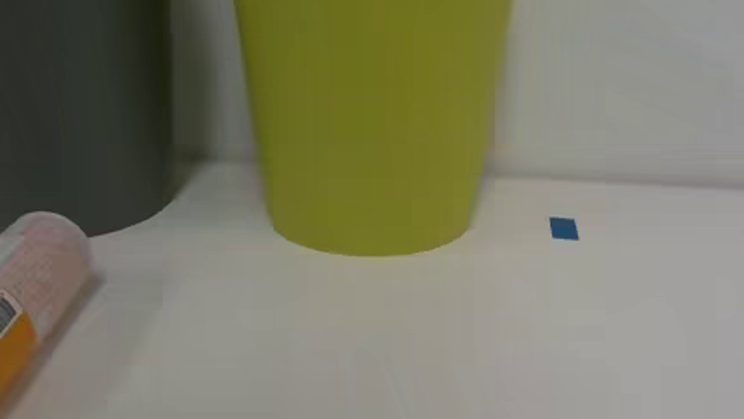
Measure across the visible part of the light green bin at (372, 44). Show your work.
Actual size ≈ 16.4 cm
Opposite edges: (246, 64), (499, 64)
Apparent size = 499 − 246 = 253 px
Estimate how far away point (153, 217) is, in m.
0.52
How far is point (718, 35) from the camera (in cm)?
52.8
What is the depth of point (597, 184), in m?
0.58
